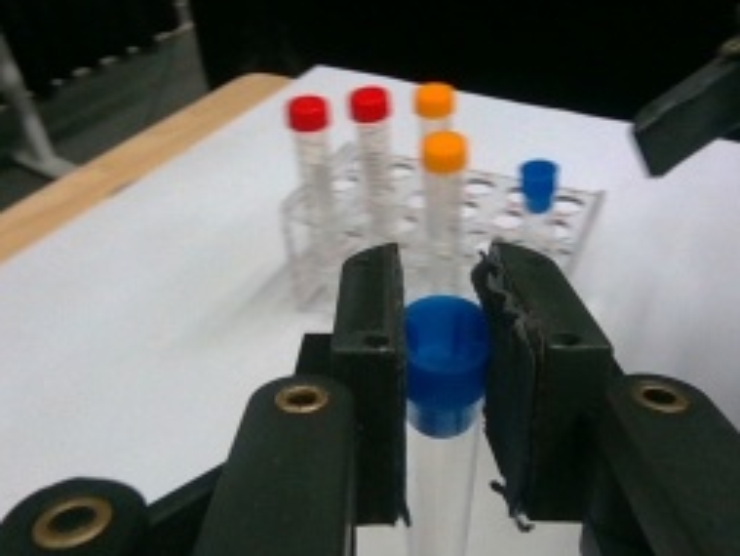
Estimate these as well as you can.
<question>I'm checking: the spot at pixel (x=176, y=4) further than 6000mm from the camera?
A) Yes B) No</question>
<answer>B)</answer>
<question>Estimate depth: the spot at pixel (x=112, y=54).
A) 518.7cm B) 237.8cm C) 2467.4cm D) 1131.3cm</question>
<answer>B)</answer>
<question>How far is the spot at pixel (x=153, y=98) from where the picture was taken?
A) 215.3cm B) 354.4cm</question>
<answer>A)</answer>
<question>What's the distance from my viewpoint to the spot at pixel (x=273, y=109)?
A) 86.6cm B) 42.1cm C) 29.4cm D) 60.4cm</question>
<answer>D)</answer>
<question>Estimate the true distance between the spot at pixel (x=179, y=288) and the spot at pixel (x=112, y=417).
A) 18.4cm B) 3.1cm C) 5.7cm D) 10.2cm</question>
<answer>D)</answer>
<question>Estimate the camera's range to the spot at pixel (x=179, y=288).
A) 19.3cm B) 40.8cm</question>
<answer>B)</answer>
